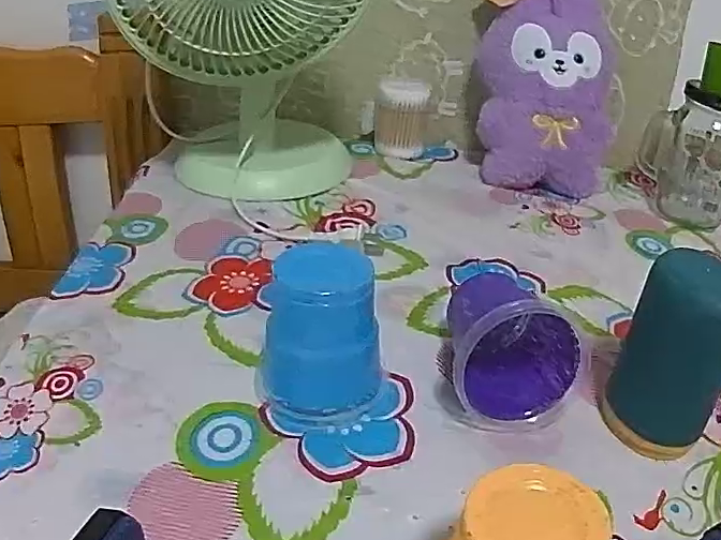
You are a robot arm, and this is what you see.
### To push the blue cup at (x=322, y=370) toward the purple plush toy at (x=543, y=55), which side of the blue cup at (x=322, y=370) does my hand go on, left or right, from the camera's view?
left

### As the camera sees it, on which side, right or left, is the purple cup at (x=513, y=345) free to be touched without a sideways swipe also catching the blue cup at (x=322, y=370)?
right

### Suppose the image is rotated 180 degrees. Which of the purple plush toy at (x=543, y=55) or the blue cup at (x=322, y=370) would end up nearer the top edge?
the blue cup

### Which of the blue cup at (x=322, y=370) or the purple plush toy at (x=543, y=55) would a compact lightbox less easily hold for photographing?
the purple plush toy

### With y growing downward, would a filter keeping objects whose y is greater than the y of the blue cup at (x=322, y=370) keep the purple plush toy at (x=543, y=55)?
no

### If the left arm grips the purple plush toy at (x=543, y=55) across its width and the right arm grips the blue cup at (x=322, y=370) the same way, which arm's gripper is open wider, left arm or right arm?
left arm

